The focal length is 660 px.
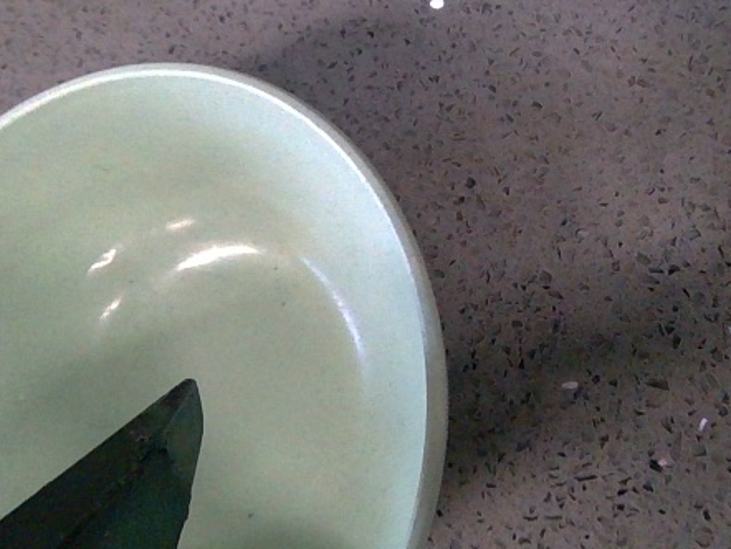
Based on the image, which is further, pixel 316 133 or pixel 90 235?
pixel 90 235

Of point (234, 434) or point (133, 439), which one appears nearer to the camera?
point (133, 439)

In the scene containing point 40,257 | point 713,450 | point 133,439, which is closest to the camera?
point 133,439

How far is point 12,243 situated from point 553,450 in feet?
0.41

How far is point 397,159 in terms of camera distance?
162 mm

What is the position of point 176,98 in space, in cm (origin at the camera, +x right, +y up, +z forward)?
(-3.4, 3.2, 12.0)

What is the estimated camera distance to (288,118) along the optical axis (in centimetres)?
10.9

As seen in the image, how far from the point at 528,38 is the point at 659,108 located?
3.6cm

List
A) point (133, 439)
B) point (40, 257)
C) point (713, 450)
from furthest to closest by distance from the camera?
point (40, 257) > point (713, 450) > point (133, 439)

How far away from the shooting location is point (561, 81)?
0.499 ft

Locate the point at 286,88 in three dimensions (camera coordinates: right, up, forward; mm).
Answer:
(-21, 50, 176)

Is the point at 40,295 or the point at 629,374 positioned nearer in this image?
the point at 629,374

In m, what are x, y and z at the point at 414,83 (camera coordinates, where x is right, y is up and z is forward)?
(0.012, 0.048, 0.164)

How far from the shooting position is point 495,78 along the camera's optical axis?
15.8 centimetres

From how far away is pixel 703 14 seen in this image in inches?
5.68

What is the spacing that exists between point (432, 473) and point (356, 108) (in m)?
0.11

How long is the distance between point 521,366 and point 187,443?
0.246ft

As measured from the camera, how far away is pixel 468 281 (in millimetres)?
150

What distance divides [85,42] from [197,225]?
0.08m

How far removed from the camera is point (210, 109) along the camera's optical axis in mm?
120

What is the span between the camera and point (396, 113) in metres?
0.16

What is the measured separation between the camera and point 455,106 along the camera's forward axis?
15.9 cm

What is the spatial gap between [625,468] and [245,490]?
86 millimetres
